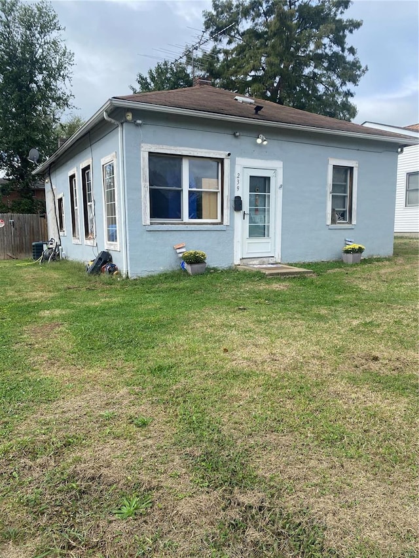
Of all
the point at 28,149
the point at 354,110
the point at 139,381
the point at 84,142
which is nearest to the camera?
the point at 139,381

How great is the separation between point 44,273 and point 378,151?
30.5ft

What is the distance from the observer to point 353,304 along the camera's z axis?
5137mm

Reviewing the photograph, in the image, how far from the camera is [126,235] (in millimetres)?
7215

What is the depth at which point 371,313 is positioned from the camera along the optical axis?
184 inches

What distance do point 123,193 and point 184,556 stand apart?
6.54 meters

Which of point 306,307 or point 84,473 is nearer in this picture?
point 84,473

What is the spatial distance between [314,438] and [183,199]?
6.34 meters

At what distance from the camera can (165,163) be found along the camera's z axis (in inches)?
297

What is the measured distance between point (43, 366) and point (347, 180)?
29.4 feet

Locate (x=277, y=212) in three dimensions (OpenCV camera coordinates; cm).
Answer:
(158, -154, 871)

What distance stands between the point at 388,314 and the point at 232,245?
166 inches

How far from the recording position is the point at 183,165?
303 inches

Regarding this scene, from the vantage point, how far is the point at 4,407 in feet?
7.90

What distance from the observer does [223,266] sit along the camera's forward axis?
324 inches

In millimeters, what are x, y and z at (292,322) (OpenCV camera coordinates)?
(967, 501, 4320)

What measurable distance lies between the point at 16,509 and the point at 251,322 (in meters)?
3.09

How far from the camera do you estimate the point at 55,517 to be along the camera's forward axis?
1.56 metres

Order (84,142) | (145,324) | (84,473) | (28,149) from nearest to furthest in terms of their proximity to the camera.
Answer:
1. (84,473)
2. (145,324)
3. (84,142)
4. (28,149)

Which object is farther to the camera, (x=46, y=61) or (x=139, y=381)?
(x=46, y=61)

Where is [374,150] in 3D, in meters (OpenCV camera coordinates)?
(4.38, -3.41, 9.91)

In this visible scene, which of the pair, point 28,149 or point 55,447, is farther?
point 28,149

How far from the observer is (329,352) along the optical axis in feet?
10.9
